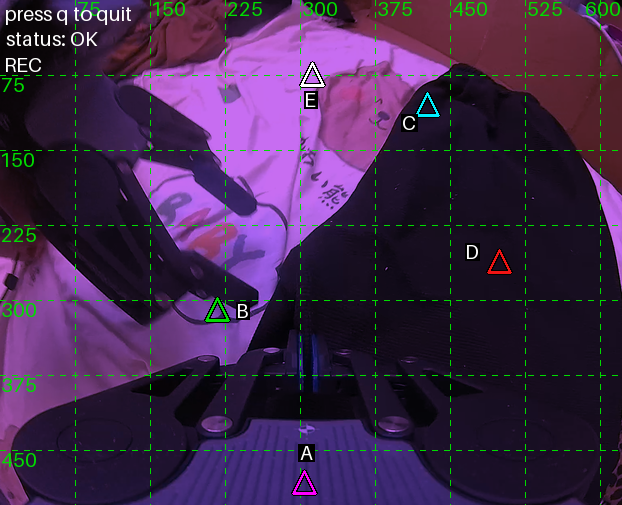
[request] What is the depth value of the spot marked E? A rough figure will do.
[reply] about 351 mm
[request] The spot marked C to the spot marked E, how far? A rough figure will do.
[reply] about 160 mm
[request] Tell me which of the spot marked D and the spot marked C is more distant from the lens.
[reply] the spot marked C
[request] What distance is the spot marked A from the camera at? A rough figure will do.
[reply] about 40 mm
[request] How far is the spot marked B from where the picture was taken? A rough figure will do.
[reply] about 213 mm
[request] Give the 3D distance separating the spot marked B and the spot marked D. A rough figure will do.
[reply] about 226 mm
